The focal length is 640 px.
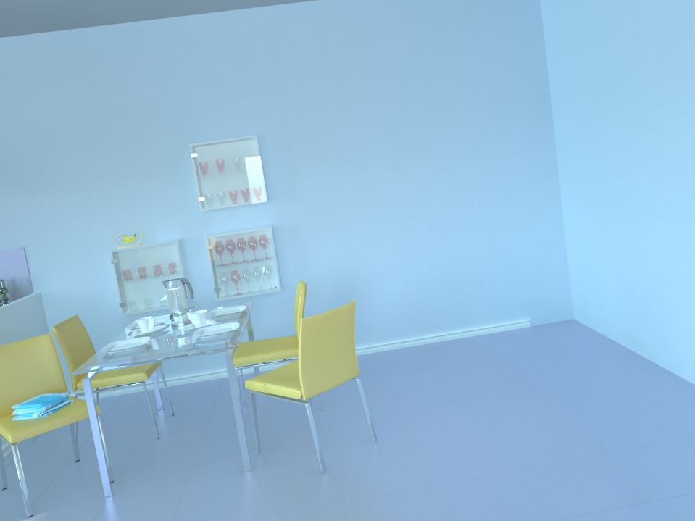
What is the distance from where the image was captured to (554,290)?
4.75 m

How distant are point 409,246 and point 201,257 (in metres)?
1.47

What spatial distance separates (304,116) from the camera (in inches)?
176

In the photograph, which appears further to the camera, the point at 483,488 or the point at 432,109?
the point at 432,109

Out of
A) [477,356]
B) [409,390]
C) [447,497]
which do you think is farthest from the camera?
[477,356]

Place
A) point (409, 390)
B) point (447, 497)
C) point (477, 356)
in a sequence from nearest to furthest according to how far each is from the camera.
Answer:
point (447, 497) → point (409, 390) → point (477, 356)

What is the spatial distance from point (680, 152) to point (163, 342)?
2668 millimetres

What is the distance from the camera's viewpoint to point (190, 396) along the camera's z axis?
426 centimetres

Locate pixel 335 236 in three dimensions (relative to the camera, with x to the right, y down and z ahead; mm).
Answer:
(-87, -170, 4570)

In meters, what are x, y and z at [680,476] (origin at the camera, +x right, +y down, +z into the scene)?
(1.23, 0.80, 2.37)

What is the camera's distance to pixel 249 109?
4.43 m

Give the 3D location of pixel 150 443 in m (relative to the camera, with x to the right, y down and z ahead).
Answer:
(-1.07, 0.99, 3.51)

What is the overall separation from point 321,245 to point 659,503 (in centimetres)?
283

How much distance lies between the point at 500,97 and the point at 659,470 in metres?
2.90

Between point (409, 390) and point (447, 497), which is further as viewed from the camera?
point (409, 390)

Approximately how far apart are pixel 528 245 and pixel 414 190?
944 millimetres

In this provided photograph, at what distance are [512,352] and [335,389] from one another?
118cm

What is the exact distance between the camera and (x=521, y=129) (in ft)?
15.1

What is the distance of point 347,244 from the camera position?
4.58 metres

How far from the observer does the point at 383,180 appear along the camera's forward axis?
456cm

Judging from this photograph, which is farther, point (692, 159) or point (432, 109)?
point (432, 109)

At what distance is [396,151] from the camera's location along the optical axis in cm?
454

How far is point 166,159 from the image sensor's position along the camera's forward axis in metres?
4.41
